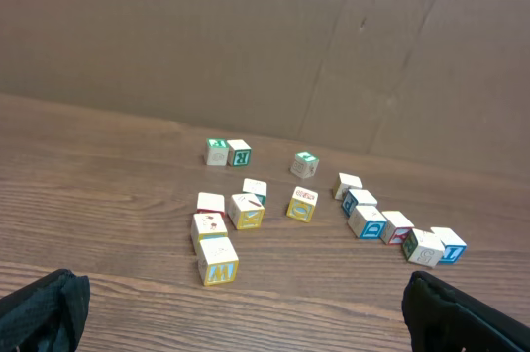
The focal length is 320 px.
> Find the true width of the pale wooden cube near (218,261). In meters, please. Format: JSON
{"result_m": 0.038}
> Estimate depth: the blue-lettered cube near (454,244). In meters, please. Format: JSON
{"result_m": 0.373}
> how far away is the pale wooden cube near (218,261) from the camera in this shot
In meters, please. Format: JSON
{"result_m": 0.289}
